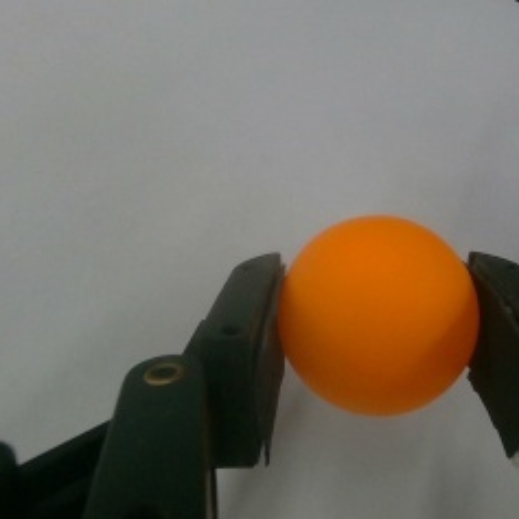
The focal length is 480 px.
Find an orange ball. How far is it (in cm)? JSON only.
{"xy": [377, 314], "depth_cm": 7.1}
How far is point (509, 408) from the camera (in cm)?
7.7
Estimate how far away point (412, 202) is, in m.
0.187
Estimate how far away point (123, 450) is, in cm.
5.3
